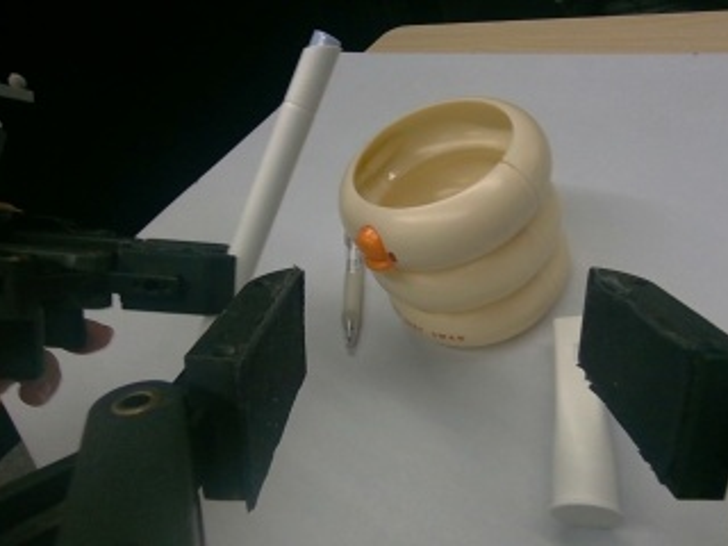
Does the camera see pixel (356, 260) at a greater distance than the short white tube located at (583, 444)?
yes
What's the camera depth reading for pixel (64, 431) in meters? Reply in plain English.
It's about 0.357 m away.
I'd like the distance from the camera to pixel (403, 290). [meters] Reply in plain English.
Around 0.235 m.
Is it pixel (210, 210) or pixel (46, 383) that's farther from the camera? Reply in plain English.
Pixel (210, 210), by depth.
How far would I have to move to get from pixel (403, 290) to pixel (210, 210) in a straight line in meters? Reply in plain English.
It's about 0.300 m.
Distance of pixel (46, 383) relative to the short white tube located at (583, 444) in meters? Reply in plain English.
~0.219 m
